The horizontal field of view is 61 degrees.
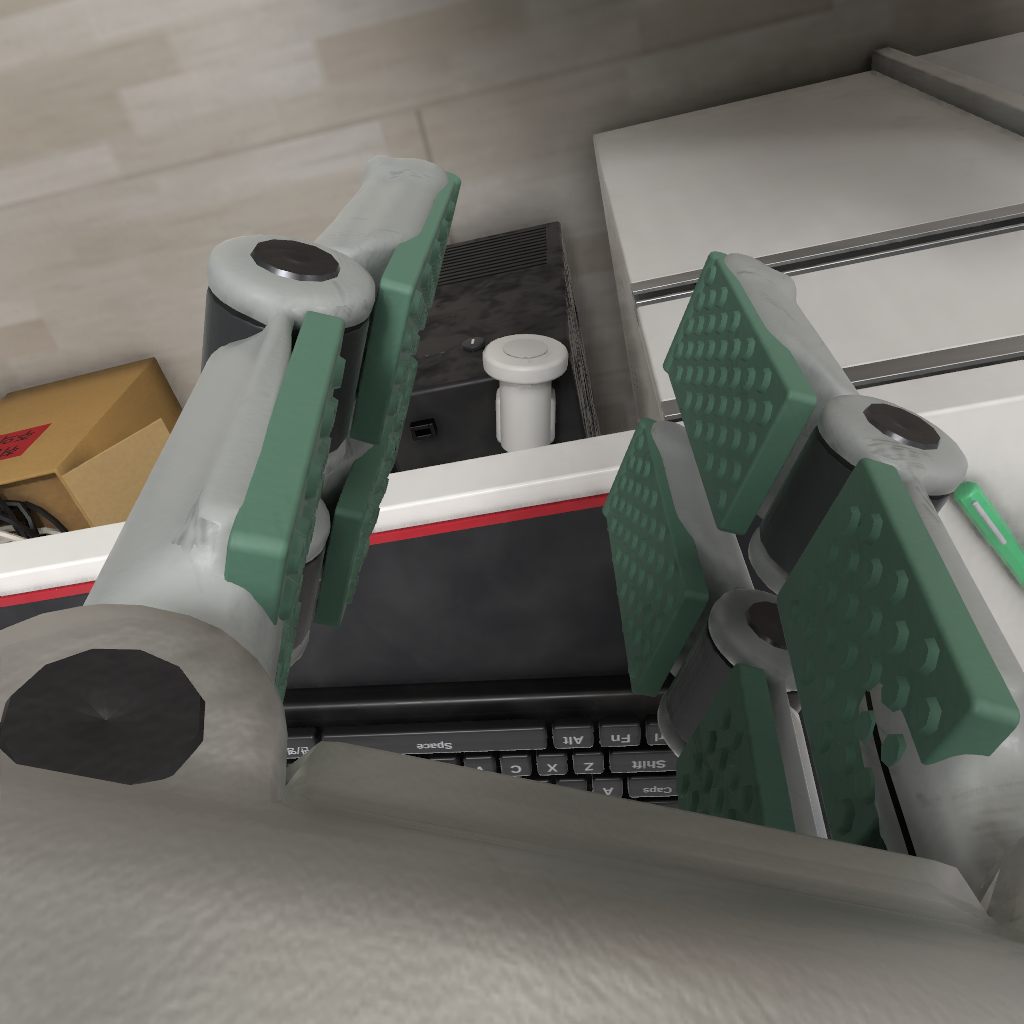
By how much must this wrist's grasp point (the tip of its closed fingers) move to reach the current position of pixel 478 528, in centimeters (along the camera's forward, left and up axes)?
(27.2, 2.0, -2.2)

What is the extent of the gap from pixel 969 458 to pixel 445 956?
1.315 ft

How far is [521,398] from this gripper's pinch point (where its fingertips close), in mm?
565

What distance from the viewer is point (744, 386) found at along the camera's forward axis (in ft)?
0.35

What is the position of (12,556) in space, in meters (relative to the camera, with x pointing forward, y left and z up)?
(0.440, 0.254, -0.023)

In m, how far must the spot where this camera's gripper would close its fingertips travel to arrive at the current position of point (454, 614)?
0.31

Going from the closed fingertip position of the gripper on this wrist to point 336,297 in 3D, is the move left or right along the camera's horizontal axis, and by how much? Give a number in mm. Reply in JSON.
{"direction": "left", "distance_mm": 20}

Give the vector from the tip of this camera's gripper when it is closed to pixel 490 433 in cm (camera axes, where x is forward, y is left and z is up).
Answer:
(64.1, 2.3, 5.5)

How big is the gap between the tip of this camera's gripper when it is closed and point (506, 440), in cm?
59.1

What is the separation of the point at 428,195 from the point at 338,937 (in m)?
0.10

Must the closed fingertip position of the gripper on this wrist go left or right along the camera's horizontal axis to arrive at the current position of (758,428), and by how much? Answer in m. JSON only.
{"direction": "right", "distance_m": 0.024}

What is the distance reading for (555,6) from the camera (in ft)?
3.13

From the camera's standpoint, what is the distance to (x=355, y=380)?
9.0cm

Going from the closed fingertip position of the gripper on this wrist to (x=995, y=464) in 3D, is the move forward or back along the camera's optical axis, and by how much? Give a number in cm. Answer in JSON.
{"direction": "forward", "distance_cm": 25.0}

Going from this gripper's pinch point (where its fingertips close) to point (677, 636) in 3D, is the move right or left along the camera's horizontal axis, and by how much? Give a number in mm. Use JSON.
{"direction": "right", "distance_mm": 18}

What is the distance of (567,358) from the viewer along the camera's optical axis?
68.5cm

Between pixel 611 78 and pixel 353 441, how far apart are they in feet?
3.32

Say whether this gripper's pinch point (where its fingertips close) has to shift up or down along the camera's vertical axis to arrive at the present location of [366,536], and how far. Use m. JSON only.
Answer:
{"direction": "down", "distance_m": 0.018}

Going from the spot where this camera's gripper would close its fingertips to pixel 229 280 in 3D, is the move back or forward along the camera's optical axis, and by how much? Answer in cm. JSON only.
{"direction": "back", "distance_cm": 5.0}

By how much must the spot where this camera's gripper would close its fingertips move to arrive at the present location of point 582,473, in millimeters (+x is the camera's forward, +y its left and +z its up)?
(258, -27, 3)
